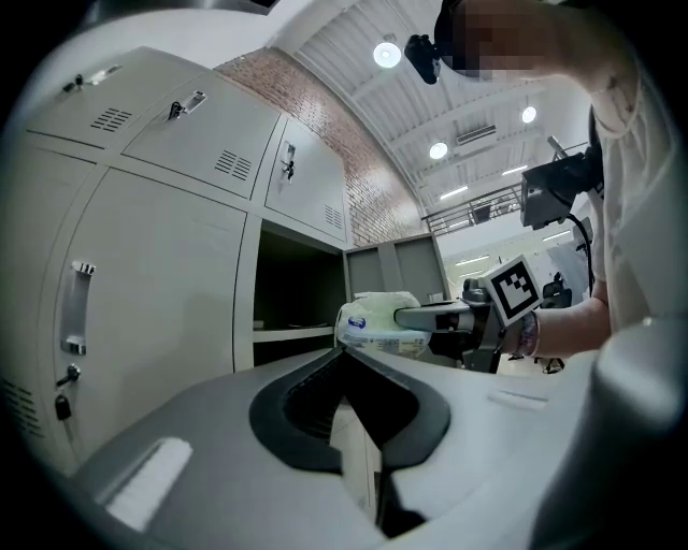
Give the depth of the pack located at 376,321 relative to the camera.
~23.1 centimetres
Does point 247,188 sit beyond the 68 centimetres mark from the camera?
nope
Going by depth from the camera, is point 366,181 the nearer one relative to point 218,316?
nope
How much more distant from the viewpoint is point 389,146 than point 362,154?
~133.7 centimetres
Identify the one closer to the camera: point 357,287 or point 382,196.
point 357,287
